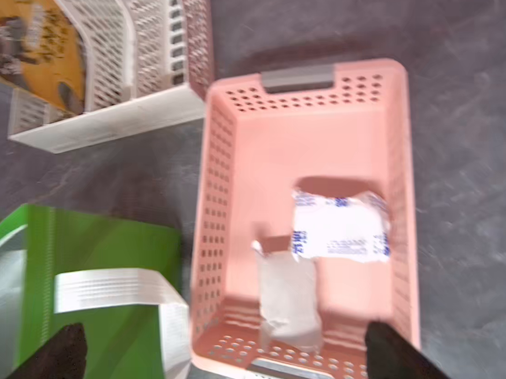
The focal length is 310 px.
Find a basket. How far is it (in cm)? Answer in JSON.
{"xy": [284, 132], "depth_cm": 41.1}
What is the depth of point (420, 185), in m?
0.343
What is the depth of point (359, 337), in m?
0.334
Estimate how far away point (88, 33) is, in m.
0.458
